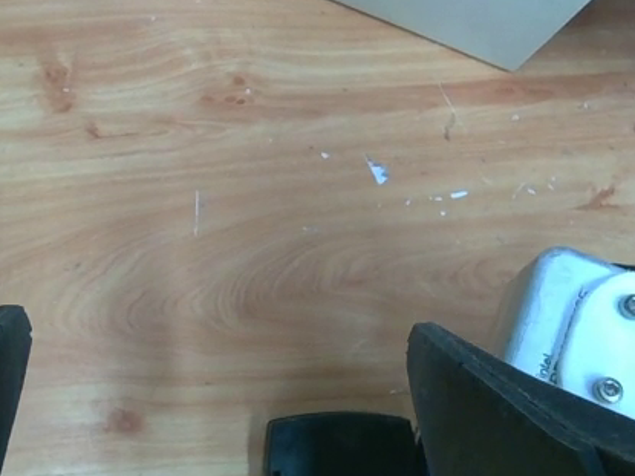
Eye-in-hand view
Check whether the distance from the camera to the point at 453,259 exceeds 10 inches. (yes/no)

yes

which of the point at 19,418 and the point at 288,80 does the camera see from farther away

point at 288,80

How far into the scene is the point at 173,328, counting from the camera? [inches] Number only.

12.0

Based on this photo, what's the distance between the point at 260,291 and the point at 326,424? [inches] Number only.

2.7

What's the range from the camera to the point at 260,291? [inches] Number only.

12.4

